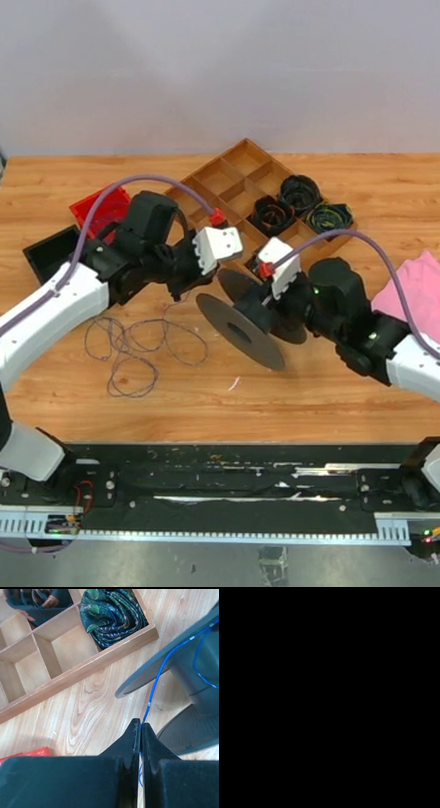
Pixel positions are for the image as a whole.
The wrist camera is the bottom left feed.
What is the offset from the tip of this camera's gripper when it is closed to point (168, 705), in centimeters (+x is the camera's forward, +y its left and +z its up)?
(14.9, -6.7, 0.9)

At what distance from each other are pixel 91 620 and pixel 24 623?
17.9cm

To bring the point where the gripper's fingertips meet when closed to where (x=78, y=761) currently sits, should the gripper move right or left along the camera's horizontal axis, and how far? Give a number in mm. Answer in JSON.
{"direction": "left", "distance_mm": 30}

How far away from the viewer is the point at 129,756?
8.0 cm

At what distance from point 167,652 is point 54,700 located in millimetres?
286

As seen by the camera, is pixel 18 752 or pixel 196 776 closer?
pixel 196 776

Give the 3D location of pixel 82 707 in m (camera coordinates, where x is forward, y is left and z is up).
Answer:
(0.349, 0.044, -0.015)

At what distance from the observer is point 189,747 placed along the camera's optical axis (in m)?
0.128

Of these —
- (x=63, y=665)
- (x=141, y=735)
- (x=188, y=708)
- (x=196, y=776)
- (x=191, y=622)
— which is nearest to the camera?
(x=196, y=776)

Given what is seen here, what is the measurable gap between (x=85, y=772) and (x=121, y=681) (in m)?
0.295

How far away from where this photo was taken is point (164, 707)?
29.8 cm

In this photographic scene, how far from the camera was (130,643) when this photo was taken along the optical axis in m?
0.281

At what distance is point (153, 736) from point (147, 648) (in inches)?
9.04

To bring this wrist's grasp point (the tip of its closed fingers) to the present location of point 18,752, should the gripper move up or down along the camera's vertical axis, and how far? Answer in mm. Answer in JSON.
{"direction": "down", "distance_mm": 80}

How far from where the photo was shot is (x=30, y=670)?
0.384 meters

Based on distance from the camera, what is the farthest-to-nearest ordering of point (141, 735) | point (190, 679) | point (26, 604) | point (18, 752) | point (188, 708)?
1. point (18, 752)
2. point (26, 604)
3. point (188, 708)
4. point (190, 679)
5. point (141, 735)

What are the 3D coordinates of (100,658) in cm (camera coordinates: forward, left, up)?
(29.4, 1.1, 5.8)

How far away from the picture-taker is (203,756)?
0.904 feet

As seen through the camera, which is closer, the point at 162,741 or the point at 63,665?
the point at 162,741

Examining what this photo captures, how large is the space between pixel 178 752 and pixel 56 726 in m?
0.271

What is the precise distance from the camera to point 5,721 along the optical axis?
401 mm

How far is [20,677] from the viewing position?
0.391 metres

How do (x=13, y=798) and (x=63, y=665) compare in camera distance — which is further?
(x=63, y=665)

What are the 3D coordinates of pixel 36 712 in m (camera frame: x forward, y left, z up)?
(0.382, 0.130, -0.025)

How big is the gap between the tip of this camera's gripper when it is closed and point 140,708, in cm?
16.7

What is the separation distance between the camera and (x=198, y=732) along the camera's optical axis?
0.462 ft
